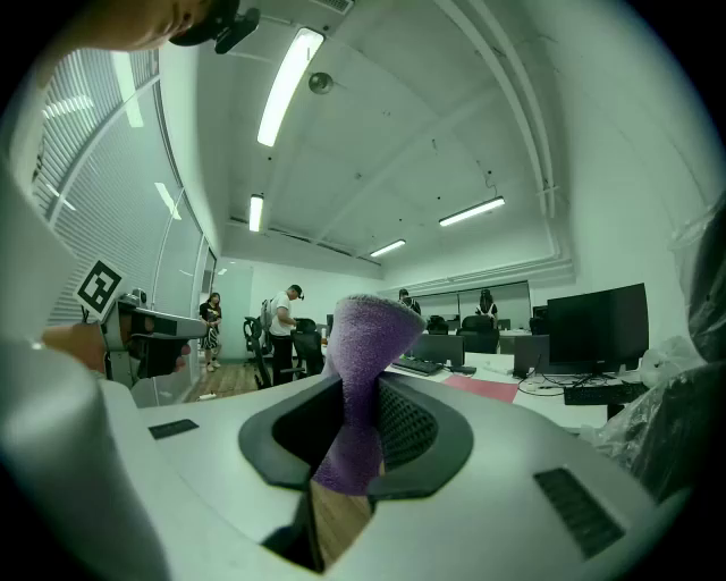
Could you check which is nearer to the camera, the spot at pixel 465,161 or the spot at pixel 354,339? the spot at pixel 354,339
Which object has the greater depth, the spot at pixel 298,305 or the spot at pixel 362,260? the spot at pixel 362,260
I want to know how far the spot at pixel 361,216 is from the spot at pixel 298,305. 2.81m
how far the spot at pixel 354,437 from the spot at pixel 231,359 4.57m
